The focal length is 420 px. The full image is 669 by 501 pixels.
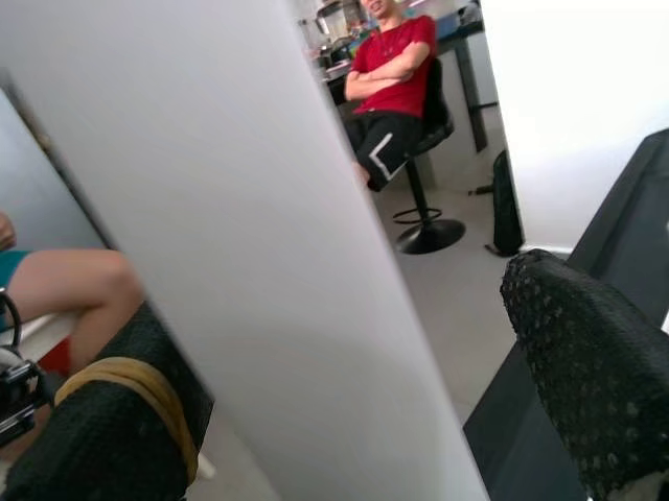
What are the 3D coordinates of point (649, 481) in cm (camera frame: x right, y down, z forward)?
(4.5, 3.4, 6.0)

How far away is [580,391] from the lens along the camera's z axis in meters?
0.07

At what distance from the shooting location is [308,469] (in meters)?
0.07

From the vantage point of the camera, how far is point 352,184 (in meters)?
0.06

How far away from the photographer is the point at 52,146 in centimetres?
6.7

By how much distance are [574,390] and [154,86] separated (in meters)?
0.09

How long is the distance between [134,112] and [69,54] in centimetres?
1.2

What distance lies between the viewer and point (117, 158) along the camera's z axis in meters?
0.07

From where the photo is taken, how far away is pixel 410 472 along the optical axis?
78 millimetres

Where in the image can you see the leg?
[241, 261]

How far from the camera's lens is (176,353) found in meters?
0.07

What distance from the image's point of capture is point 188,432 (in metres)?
0.07

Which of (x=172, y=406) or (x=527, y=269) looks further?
(x=527, y=269)

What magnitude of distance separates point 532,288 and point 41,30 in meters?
0.09

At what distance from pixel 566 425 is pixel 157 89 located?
0.290 ft

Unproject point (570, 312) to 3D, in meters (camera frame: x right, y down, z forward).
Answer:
(0.041, 0.013, 0.074)

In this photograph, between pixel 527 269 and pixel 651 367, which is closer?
pixel 651 367

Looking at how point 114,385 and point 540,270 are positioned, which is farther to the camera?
point 540,270
